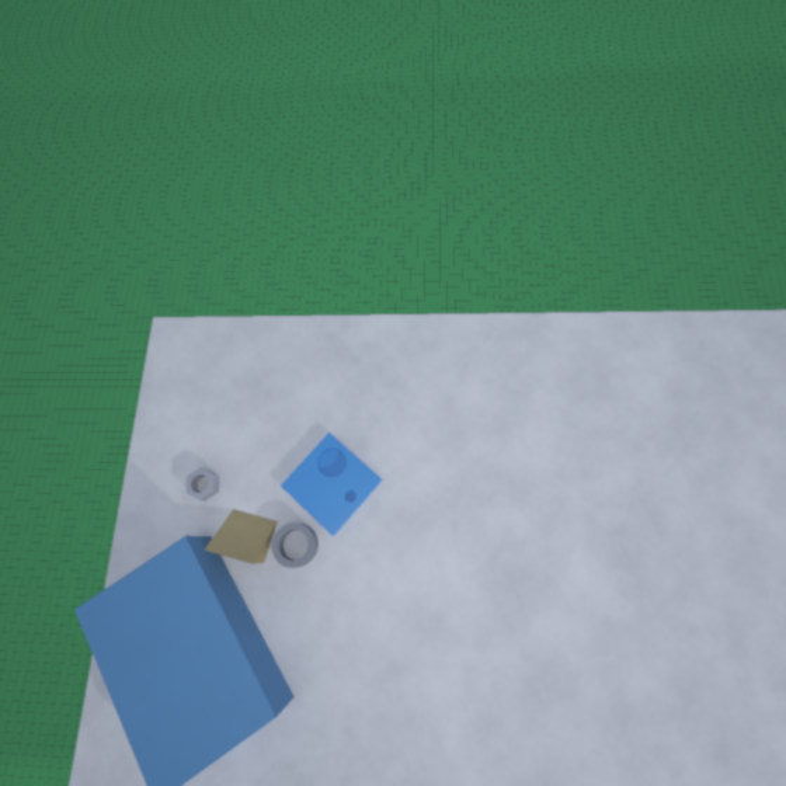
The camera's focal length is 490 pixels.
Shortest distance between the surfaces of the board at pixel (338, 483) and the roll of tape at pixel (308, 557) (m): 0.011
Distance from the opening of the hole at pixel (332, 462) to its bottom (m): 0.009
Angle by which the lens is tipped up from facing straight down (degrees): 17
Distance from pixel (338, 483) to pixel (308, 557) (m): 0.085
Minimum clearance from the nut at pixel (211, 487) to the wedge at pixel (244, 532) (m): 0.027
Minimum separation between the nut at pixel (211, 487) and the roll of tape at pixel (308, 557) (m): 0.090
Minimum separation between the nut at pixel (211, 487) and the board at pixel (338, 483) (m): 0.076
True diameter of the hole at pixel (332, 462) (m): 0.034
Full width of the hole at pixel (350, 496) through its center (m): 0.013
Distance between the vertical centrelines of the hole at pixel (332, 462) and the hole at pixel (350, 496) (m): 0.044
